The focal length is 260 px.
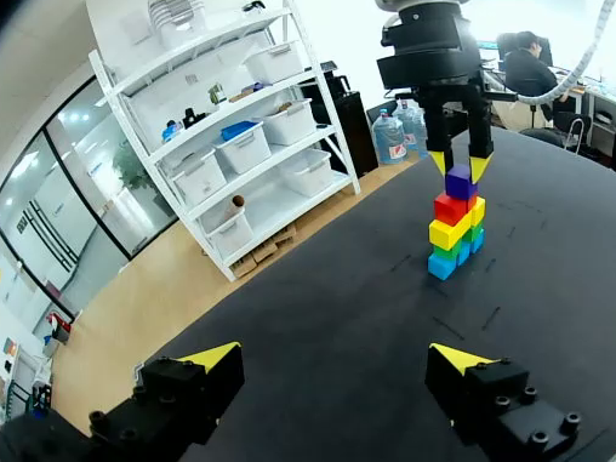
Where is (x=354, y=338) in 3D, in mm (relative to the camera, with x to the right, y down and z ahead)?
(59, 140, 308)

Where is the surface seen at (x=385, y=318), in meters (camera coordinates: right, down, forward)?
(0.101, 0.115, 0.314)

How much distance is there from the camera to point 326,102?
4.845 ft

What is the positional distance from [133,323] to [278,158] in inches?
70.03

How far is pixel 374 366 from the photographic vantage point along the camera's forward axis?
268 mm

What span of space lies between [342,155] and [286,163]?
0.397m

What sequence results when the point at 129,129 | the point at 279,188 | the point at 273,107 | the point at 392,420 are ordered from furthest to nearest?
the point at 279,188 → the point at 273,107 → the point at 129,129 → the point at 392,420

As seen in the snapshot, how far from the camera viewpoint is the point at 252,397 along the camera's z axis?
28.8cm

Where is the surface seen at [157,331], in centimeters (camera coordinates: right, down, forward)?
(-113.4, 70.1, 153.8)

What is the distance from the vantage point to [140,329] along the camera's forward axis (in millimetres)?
1616

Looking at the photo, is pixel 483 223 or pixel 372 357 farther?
pixel 483 223

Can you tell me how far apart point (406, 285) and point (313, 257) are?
177mm

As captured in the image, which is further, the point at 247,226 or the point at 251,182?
the point at 251,182

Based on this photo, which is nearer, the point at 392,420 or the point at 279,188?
the point at 392,420

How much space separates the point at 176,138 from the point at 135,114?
54.6 centimetres

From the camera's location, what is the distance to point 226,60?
1.444m

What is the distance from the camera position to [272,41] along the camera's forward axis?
147.9 centimetres

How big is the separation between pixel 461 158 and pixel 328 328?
52.1 cm

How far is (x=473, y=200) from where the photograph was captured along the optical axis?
0.274m

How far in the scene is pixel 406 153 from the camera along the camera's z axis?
2017mm

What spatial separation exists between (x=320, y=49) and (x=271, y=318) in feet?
7.037

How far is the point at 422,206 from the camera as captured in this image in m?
0.453

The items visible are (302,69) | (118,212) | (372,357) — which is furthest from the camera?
(118,212)
